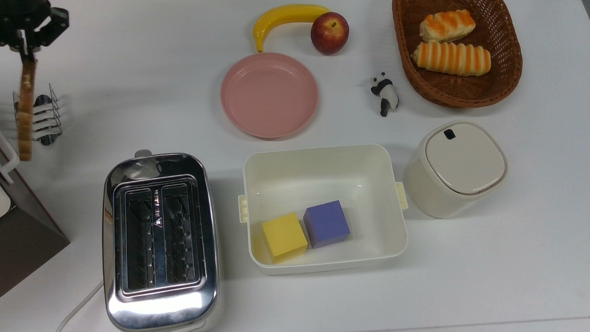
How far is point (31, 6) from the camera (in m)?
0.588
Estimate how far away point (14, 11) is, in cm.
57.9
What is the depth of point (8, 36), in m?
0.638
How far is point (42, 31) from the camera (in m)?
0.672
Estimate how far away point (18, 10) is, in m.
0.580
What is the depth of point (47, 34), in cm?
65.9
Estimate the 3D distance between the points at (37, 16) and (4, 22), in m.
0.041
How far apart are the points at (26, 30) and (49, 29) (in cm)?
3.2
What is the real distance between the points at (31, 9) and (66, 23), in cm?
6.0
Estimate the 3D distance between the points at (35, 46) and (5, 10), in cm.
9.9
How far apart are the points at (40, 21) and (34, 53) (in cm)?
7.3
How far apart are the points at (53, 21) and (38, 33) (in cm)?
4.1
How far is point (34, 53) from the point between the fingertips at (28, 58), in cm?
2.3
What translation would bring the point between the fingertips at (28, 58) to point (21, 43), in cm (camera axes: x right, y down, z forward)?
0.5, -1.7, -2.8
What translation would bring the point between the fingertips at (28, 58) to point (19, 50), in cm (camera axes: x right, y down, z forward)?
0.4, -0.6, -3.3
